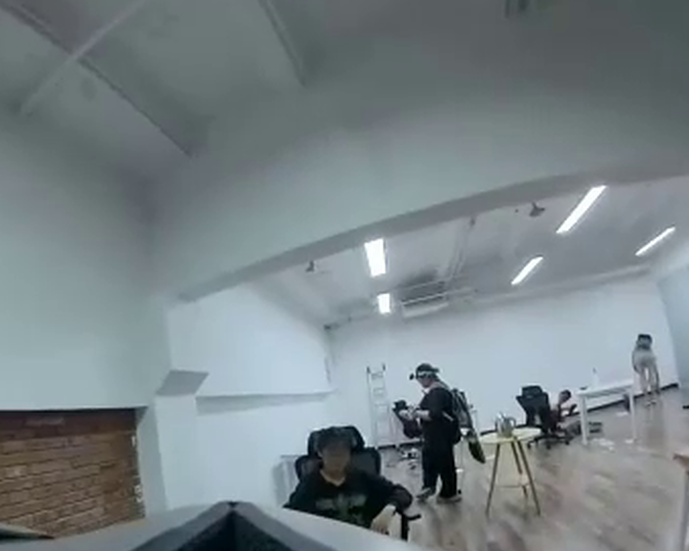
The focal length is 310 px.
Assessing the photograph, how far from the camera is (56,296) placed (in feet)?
3.501

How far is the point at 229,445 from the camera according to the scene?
239.8 cm

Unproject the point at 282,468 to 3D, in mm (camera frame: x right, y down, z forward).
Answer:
(-653, 2390, 3332)

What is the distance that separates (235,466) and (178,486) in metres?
1.146

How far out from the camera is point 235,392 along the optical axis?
8.171ft

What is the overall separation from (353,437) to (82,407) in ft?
4.825

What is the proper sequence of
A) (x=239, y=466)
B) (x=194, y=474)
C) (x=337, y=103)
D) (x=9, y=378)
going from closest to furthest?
1. (x=9, y=378)
2. (x=194, y=474)
3. (x=337, y=103)
4. (x=239, y=466)

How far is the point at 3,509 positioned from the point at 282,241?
195.0 centimetres

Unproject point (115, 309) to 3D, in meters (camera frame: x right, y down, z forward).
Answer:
(-1.293, 0.138, 1.440)

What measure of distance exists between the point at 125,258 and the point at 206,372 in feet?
3.130

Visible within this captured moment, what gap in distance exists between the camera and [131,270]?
169.3cm

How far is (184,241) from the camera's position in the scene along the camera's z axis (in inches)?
75.47

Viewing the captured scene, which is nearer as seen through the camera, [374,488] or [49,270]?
[49,270]

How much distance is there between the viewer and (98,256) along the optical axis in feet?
4.739

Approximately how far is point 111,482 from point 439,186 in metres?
2.397

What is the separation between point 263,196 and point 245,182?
0.190 metres

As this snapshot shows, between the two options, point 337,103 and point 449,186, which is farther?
point 337,103

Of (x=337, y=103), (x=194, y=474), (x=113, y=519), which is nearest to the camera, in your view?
(x=113, y=519)

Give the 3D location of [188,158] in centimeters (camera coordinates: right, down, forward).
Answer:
(-108.2, -93.0, 211.2)

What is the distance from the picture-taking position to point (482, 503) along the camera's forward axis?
2.799m

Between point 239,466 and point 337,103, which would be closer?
point 337,103

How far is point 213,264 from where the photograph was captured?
181.8 centimetres

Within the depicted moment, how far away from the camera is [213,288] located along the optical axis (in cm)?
192.2
